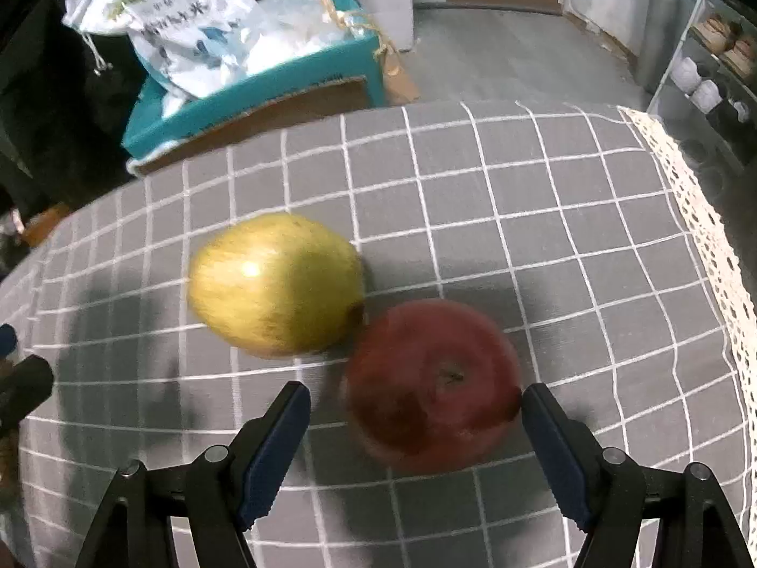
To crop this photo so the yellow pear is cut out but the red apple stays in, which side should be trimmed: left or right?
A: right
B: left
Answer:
B
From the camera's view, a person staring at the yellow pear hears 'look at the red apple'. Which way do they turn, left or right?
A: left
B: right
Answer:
B
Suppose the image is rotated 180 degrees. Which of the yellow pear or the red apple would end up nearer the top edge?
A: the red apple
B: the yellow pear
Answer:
A
